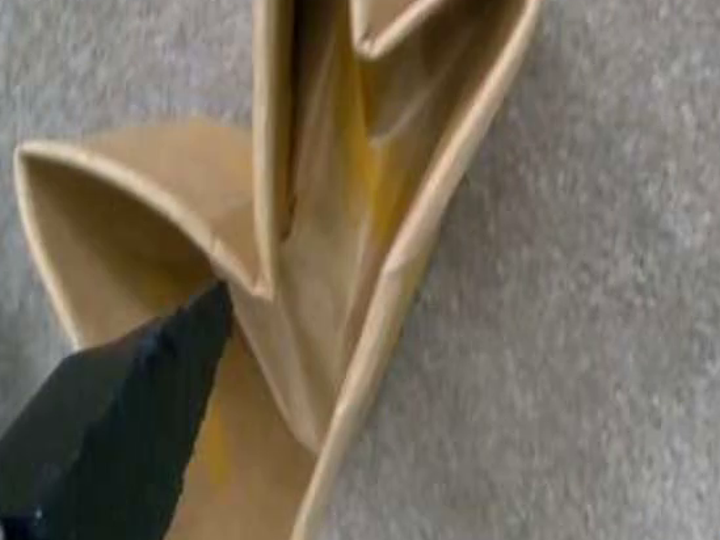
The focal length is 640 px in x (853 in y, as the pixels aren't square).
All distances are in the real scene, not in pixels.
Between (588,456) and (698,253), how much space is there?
0.052m

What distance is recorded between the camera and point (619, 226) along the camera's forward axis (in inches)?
6.56

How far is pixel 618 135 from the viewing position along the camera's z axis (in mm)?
166

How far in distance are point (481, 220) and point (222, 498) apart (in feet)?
0.300

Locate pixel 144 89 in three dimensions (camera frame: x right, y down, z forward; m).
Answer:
(-0.080, -0.051, 0.257)

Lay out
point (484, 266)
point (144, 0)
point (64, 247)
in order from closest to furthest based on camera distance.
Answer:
point (64, 247)
point (484, 266)
point (144, 0)

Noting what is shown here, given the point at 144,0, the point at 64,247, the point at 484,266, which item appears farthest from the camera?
the point at 144,0

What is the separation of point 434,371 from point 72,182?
0.342 ft

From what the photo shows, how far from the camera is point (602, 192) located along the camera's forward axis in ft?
0.553

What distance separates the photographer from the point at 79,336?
0.484ft

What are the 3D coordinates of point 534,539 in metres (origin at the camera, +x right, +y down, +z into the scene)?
(0.052, 0.060, 0.182)

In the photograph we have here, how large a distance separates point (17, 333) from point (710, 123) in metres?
0.288

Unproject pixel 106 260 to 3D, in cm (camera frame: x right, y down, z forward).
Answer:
(-5.8, -0.2, 15.8)

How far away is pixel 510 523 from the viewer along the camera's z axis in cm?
18.6

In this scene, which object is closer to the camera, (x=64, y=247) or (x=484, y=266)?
(x=64, y=247)

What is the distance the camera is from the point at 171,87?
25.0 cm

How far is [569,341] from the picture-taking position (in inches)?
6.87

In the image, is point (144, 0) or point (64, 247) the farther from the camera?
point (144, 0)

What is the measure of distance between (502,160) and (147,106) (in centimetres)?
14.4

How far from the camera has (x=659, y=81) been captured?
16.0 cm

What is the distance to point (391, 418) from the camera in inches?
8.06

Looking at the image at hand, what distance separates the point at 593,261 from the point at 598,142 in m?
0.024
